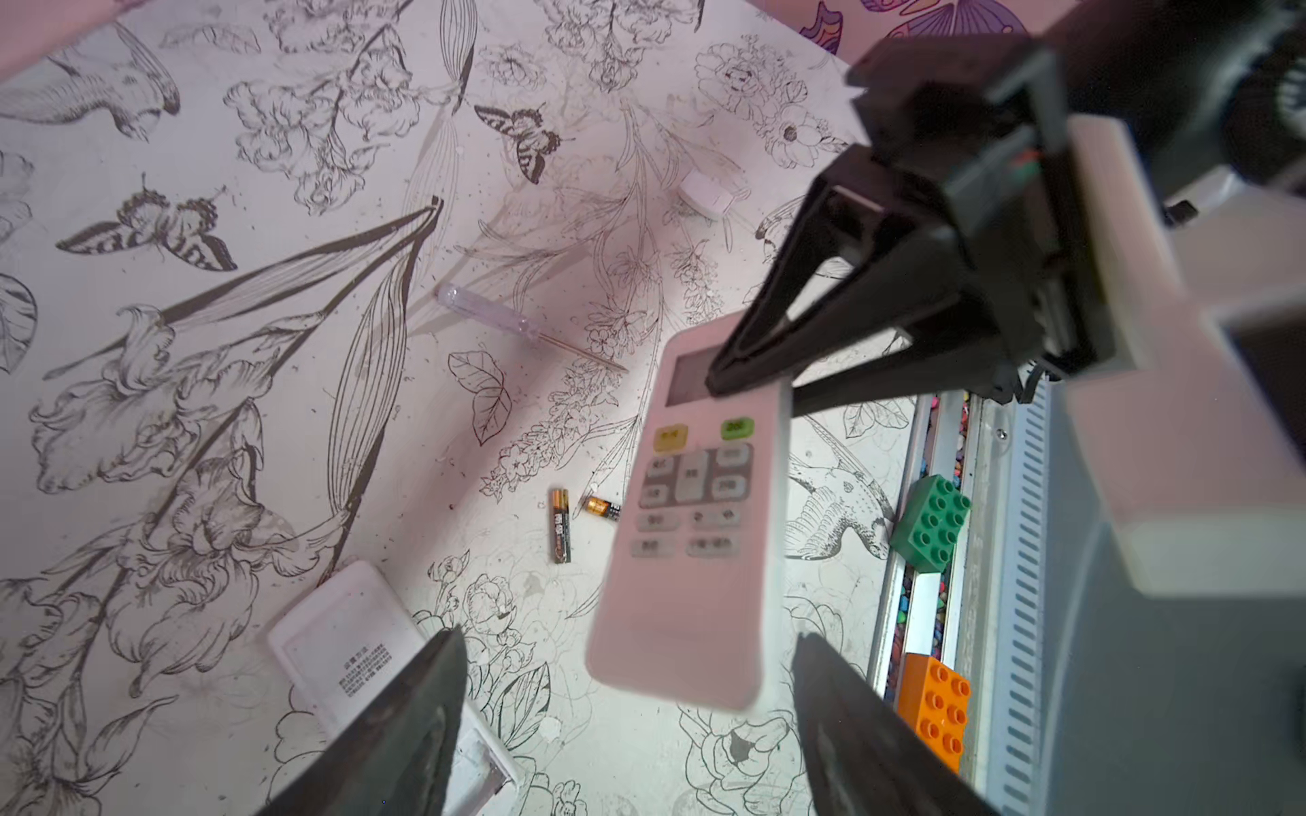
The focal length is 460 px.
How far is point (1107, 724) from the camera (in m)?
0.333
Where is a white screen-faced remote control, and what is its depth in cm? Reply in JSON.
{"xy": [682, 638], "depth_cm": 11.9}
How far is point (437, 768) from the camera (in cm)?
8.3
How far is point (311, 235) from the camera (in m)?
0.330
